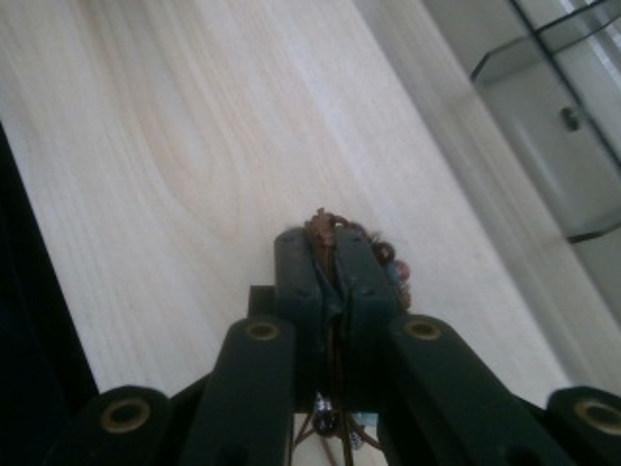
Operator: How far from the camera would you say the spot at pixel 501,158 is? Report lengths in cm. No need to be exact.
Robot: 15
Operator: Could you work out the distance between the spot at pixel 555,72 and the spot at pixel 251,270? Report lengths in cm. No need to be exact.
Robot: 13
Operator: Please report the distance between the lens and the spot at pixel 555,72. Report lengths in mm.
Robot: 152
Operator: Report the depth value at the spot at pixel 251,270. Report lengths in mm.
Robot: 143
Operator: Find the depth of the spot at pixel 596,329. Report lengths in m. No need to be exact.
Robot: 0.14
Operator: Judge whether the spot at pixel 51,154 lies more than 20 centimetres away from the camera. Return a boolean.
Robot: False
